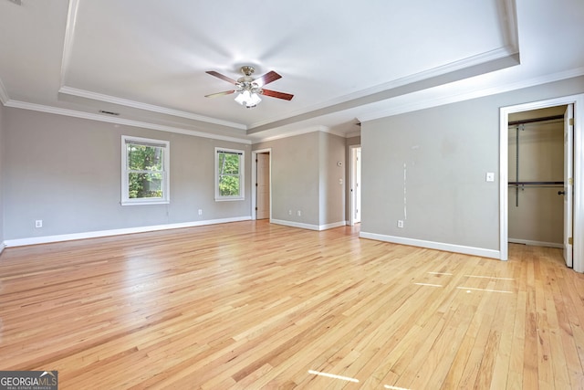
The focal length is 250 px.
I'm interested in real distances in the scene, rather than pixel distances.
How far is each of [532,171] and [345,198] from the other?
3721mm

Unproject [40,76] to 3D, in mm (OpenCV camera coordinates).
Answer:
(-3326, -1569, 3303)

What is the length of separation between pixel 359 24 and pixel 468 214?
3.14 m

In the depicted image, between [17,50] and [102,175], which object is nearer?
[17,50]

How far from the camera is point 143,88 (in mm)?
4137

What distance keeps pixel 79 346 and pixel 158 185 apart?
481 centimetres

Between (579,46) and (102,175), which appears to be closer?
(579,46)

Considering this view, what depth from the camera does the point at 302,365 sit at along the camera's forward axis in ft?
4.77

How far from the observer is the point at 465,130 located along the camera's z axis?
3822mm

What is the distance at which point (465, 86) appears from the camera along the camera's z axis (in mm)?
3518

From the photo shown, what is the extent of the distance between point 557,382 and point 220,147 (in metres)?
7.03

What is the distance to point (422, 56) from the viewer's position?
10.2 feet

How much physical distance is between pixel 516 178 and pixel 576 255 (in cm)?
191

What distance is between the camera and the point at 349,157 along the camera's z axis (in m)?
6.76

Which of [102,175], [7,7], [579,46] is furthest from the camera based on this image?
[102,175]

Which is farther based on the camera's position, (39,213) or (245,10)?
(39,213)

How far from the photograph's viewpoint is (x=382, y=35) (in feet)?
8.86

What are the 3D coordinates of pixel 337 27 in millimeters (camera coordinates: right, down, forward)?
(467, -1726, 2580)

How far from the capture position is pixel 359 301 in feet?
7.44

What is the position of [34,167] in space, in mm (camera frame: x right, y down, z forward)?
(-4619, -490, 4473)

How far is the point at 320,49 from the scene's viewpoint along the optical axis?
299cm

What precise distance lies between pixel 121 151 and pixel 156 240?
2.17m

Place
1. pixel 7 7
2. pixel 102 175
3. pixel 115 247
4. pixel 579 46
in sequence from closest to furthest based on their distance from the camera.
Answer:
pixel 7 7
pixel 579 46
pixel 115 247
pixel 102 175
